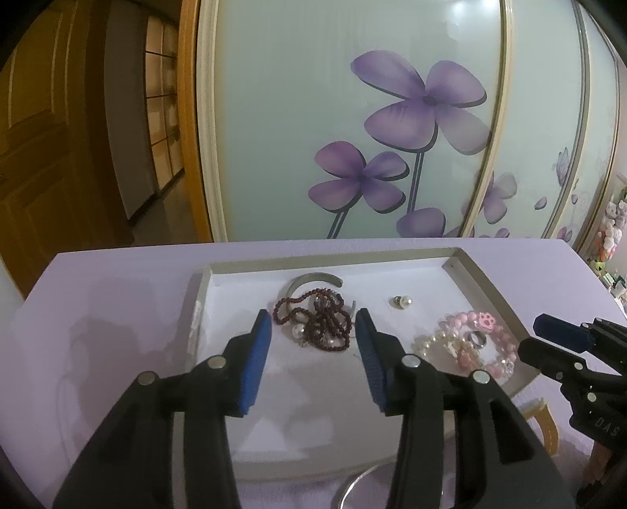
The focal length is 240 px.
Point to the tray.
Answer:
(476, 281)

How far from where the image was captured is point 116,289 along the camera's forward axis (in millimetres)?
216

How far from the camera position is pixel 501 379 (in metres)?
0.15

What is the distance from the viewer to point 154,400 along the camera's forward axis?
54mm

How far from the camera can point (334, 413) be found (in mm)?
145

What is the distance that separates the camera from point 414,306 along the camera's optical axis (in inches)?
9.01

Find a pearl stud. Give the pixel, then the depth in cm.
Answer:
(401, 301), 22.6 cm

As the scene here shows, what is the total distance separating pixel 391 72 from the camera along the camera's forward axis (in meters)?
0.44

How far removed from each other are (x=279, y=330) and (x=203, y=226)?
509 millimetres

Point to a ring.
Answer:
(477,339)

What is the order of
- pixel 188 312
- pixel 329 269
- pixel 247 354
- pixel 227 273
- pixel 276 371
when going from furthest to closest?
pixel 329 269 → pixel 227 273 → pixel 188 312 → pixel 276 371 → pixel 247 354

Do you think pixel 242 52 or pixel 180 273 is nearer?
pixel 180 273

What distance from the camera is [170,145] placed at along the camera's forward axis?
7.581 feet

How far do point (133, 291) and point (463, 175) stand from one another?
852 mm

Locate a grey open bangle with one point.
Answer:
(310, 278)

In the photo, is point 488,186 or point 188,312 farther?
point 488,186

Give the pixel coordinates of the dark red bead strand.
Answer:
(320, 320)

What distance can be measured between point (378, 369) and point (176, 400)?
0.07 meters

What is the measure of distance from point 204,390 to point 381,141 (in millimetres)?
633

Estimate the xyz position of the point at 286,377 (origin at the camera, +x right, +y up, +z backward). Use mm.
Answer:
(-20, -92, -167)

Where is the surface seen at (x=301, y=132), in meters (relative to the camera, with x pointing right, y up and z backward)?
(-0.027, 0.289, -0.526)

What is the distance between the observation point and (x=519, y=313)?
0.720 feet
